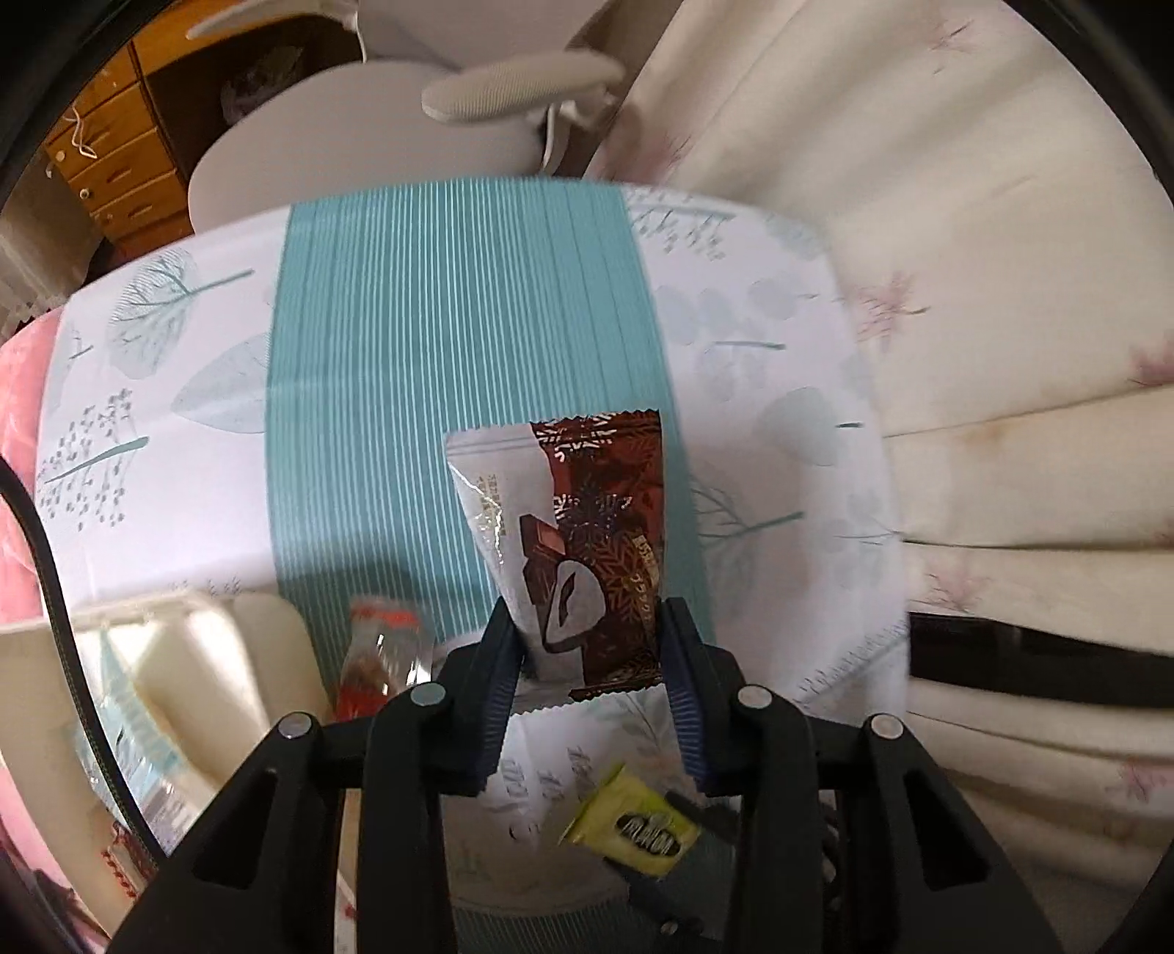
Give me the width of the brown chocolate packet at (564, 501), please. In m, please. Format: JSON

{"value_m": 0.041}

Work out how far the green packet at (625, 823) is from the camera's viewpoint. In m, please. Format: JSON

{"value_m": 0.180}

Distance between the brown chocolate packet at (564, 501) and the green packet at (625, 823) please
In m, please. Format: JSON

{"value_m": 0.179}

